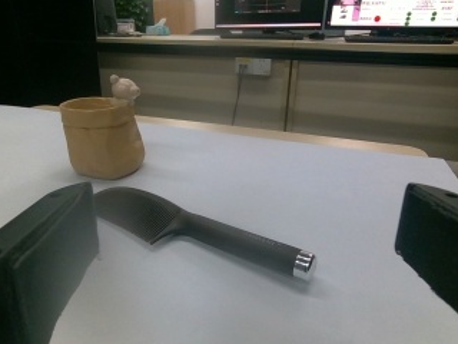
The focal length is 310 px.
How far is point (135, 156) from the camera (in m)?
0.351
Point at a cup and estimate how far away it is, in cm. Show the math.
Position in the image: (106, 152)
Endpoints: (68, 144), (138, 130)
Span in pixels = sqrt((138 - 68)^2 + (144 - 130)^2) = 71 px
Actual span: about 7.6 cm
Depth = focal length * actual span / span in pixels = 310 * 7.6 / 71 = 33.2 cm
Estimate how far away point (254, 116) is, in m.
1.607
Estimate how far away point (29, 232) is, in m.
0.062
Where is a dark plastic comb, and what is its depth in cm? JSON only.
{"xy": [140, 211], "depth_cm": 27.5}
